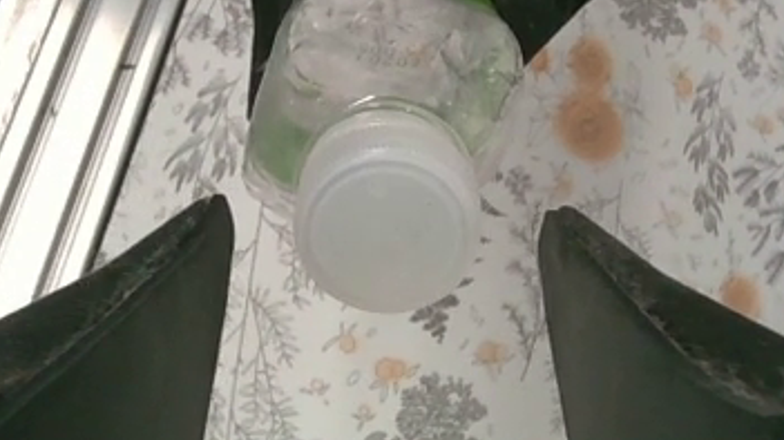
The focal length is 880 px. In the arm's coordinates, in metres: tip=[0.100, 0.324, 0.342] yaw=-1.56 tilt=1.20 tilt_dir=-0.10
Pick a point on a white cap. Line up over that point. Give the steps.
White cap: at (385, 224)
Going straight down, the gripper lands at: (382, 225)
Offset right in the image ≈ 0.001 m
Offset up in the image ≈ 0.001 m
Image right, in the arm's axes = (cos(yaw), sin(yaw)) = (cos(-1.56), sin(-1.56)) = (0.011, -1.000)
Image up, in the arm's axes = (-sin(yaw), cos(yaw)) = (1.000, 0.011)
Move = offset right · image right + offset up · image up = 0.001 · (0.011, -1.000) + 0.001 · (1.000, 0.011) = (0.001, -0.001) m
Goal = tip + move = (0.100, 0.324) + (0.001, -0.001) = (0.101, 0.323) m
Length of the move = √(0.001² + (-0.001)²) = 0.001 m
Lined up before moving (within 0.02 m)? 0.001 < 0.02, so yes
